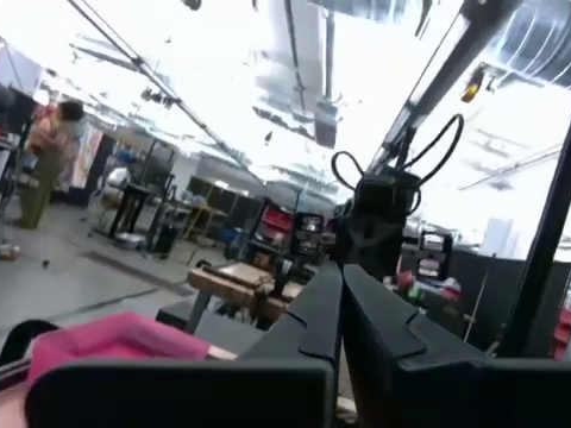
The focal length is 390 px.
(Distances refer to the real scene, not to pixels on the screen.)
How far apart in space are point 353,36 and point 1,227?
391.0cm

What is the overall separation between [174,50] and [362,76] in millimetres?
2349

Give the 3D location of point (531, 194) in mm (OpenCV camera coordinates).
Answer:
(3084, -248, 4627)

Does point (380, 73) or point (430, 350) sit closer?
point (430, 350)

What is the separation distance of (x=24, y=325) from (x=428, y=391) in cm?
73.8

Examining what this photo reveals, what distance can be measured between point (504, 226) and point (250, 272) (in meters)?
3.813

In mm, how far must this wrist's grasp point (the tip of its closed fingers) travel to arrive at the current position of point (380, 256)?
309

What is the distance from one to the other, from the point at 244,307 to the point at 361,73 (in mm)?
2901

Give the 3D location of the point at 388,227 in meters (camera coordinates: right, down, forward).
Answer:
(0.115, 0.015, 0.422)

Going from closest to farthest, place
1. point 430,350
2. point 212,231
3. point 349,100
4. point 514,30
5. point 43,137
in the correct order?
point 430,350
point 514,30
point 349,100
point 43,137
point 212,231

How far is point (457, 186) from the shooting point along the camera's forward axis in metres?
4.897

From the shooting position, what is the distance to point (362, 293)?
0.272 feet

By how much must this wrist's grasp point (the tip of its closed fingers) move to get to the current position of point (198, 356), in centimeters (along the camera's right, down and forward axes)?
(-18.4, 25.4, 64.2)

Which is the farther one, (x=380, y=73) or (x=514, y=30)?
(x=380, y=73)

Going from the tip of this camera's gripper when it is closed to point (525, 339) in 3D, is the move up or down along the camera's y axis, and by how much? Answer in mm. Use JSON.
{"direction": "down", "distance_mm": 216}

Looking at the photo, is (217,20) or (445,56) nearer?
(445,56)

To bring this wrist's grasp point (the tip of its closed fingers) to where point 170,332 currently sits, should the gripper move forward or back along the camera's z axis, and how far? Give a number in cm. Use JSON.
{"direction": "forward", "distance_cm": 67.6}

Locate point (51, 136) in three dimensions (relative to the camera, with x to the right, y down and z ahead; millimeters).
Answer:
(-2784, -931, 4754)

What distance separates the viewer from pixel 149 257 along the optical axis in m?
5.564

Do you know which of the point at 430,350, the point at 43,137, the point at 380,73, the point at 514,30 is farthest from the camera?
the point at 43,137

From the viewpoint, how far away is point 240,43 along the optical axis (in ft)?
13.732

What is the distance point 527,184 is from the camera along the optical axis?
14.875ft

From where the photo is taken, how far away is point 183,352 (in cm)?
76.1

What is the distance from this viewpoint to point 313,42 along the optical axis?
3.722 m

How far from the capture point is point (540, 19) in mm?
2096

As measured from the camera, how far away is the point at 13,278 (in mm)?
3275

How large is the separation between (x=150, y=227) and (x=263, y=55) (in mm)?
3028
